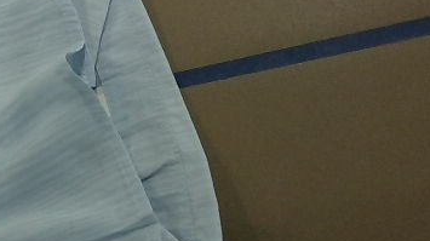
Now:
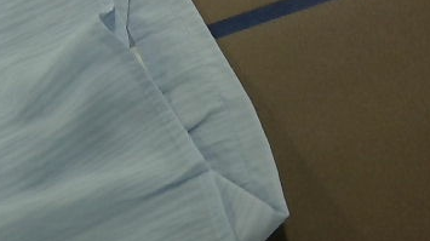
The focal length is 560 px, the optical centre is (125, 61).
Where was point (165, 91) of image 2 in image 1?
[124, 136]
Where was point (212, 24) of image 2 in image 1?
[179, 73]
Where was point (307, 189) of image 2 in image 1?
out of view
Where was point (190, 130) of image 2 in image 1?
[144, 179]
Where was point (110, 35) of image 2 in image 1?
[76, 77]
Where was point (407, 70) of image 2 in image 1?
[360, 145]
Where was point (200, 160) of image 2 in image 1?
[149, 212]
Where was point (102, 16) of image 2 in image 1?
[70, 55]
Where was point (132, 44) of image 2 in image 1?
[99, 83]
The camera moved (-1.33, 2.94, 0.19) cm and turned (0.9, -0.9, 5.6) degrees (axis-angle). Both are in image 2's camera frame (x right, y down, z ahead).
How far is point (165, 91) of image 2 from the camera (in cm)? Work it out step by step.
In image 1: (124, 136)
Lens distortion: small
With the camera's turn undone = (124, 136) rotated by (-0.9, 0.9, -5.6) degrees = (141, 144)
Disparity in y = 144 - 91 = 53 px
Pixels from centre = 144 - 61 = 83 px
Depth = (focal length × move down - pixels from centre × move ahead) / disparity = (560 × 2.94 - 83 × 0.19) / 53 = (1646.4 - 15.77) / 53 = 1630.63 / 53 = 30.8 cm
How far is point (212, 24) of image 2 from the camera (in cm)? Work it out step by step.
In image 1: (179, 73)
Lens distortion: small
With the camera's turn undone = (179, 73) rotated by (-0.9, 0.9, -5.6) degrees = (189, 76)
Disparity in y = 76 - 24 = 52 px
Pixels from centre = 76 - 61 = 15 px
Depth = (focal length × move down - pixels from centre × move ahead) / disparity = (560 × 2.94 - 15 × 0.19) / 52 = (1646.4 - 2.85) / 52 = 1643.55 / 52 = 31.6 cm
